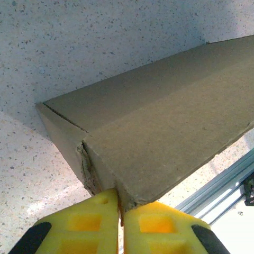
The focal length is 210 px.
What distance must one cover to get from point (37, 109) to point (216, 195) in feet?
1.218

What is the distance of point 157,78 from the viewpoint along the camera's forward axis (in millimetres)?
190

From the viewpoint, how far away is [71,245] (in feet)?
0.188

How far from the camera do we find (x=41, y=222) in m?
0.063

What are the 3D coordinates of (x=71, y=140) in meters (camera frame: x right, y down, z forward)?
(-0.032, 0.008, 0.116)

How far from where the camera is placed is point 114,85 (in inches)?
8.31

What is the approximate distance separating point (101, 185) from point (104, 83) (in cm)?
15.6

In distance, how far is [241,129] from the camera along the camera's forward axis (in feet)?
0.326

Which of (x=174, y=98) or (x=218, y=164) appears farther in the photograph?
(x=218, y=164)

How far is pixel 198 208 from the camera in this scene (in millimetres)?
394

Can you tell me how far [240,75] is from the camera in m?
0.145

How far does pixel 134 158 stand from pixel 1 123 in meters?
0.190

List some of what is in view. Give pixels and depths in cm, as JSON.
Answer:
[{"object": "speckled table", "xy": [1, 79], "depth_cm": 21.3}]

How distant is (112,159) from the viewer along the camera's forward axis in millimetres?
93

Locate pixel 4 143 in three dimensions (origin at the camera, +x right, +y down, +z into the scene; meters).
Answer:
(-0.137, 0.019, 0.222)

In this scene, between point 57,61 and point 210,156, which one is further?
point 57,61

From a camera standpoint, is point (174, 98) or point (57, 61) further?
point (57, 61)

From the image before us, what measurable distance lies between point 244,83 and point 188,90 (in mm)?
36
